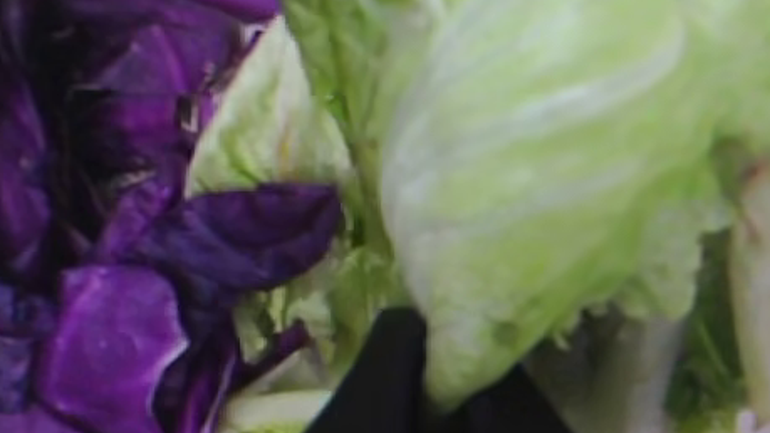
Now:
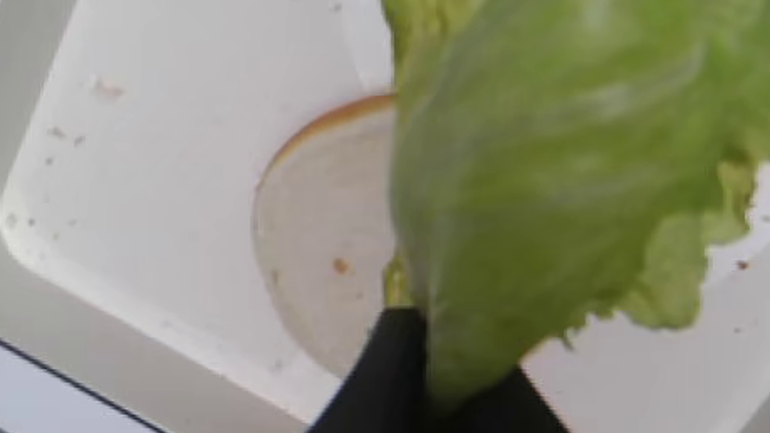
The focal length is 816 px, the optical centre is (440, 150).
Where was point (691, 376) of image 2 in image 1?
out of view
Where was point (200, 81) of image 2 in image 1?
out of view
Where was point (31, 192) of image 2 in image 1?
out of view
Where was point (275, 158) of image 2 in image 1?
out of view
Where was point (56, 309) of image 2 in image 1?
out of view
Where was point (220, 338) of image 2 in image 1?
out of view
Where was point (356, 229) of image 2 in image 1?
out of view
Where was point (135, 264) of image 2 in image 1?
out of view
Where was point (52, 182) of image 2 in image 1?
out of view
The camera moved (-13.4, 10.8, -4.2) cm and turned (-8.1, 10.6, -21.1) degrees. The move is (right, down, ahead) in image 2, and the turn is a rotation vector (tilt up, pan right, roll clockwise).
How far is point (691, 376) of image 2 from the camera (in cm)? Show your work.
In image 1: out of view, so can't triangulate
Depth ≈ 24.5 cm
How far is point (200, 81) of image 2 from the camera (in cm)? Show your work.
In image 1: out of view, so can't triangulate
Depth ≈ 24.0 cm
